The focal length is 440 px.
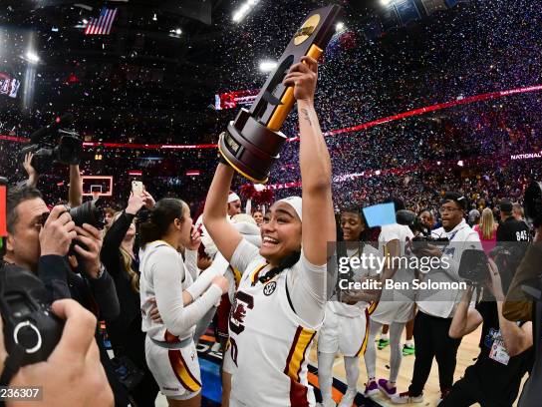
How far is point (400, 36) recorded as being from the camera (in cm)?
1428

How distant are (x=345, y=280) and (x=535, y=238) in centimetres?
236

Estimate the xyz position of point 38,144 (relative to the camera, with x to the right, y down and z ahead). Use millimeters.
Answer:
(-1301, -331, 2448)

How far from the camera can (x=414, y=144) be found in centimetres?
2181

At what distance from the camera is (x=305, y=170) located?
1379 millimetres

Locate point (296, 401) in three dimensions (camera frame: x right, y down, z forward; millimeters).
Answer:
(93, 727, 1606)

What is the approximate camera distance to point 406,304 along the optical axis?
433 cm

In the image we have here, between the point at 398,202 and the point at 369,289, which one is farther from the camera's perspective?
the point at 398,202

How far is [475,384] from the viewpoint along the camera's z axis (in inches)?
97.8

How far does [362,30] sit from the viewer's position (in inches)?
327

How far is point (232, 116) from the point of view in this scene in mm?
24192

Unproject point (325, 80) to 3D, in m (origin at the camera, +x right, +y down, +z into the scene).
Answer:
(2.03, -4.59, 16.31)

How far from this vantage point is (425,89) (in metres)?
17.8

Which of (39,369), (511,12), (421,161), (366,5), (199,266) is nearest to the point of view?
(39,369)

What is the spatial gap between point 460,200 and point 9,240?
4.26 m

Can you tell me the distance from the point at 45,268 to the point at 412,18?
724 centimetres

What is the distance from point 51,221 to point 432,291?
11.8 feet

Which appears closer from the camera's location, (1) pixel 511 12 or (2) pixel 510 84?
(1) pixel 511 12

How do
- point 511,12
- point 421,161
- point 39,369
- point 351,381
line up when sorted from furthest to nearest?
point 421,161 > point 511,12 > point 351,381 > point 39,369

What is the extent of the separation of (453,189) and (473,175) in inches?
76.9

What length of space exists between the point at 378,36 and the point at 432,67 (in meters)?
10.5

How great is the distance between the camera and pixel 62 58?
57.9 feet
